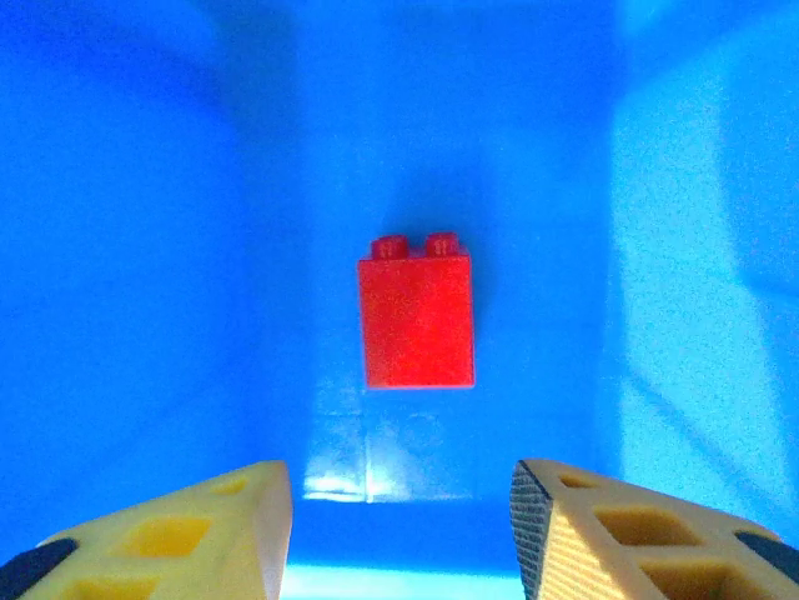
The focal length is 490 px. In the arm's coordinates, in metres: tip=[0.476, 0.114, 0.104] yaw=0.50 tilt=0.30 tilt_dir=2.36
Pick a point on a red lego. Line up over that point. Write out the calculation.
Red lego: pixel (417, 325)
Spot straight below the gripper: (415, 391)
Error right in the image ≈ 0.001 m
Error up in the image ≈ 0.020 m
Image right, in the arm's axes = (cos(yaw), sin(yaw)) = (cos(0.50), sin(0.50)) = (0.878, 0.479)
Image up, in the arm's axes = (-sin(yaw), cos(yaw)) = (-0.479, 0.878)
Move = error right × image right + error up × image up = 0.001 × (0.878, 0.479) + 0.020 × (-0.479, 0.878) = (-0.009, 0.018) m
New position = tip + move = (0.476, 0.114) + (-0.009, 0.018) = (0.467, 0.132) m
Distance to move = √((-0.009)² + 0.018²) = 0.02012 m
Lined up before moving (within 0.02 m)? 0.02012 ≥ 0.02, so no
